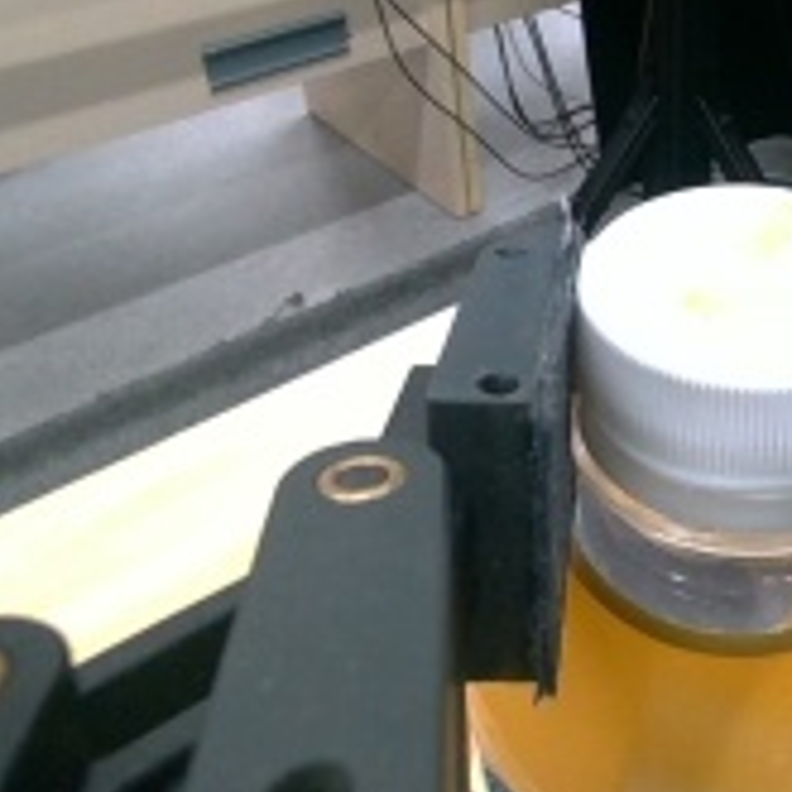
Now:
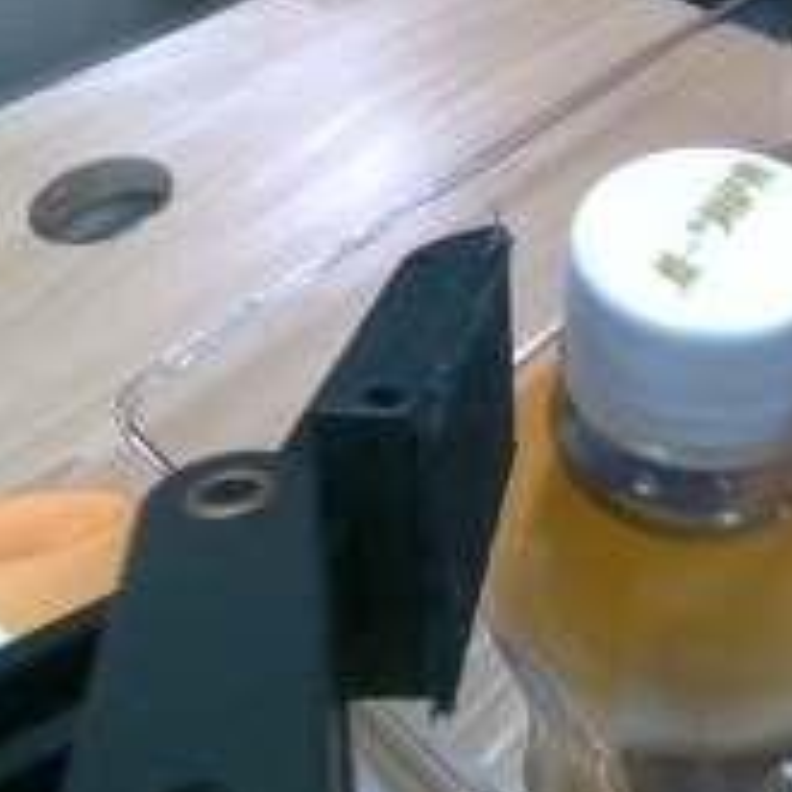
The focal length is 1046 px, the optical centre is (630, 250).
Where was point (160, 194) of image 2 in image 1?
hidden
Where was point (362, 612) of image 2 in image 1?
on the gripper
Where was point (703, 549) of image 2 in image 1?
moved
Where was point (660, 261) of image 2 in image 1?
moved
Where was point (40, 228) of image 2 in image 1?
hidden
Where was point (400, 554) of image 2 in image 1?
on the gripper
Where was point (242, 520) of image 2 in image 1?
on the gripper
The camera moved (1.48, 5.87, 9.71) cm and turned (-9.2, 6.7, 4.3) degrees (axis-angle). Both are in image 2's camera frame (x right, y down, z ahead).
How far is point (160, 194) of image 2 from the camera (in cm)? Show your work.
Same point in image 1: hidden, so can't triangulate
Depth ≈ 38.0 cm
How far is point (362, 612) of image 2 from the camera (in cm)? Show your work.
Same point in image 1: it moves with the camera, so can't triangulate
Depth ≈ 7.4 cm
